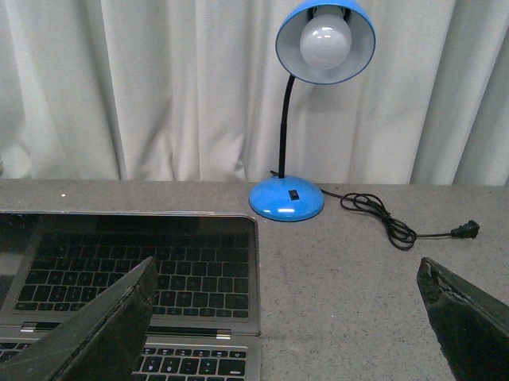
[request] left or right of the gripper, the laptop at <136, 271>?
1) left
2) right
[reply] 1) left
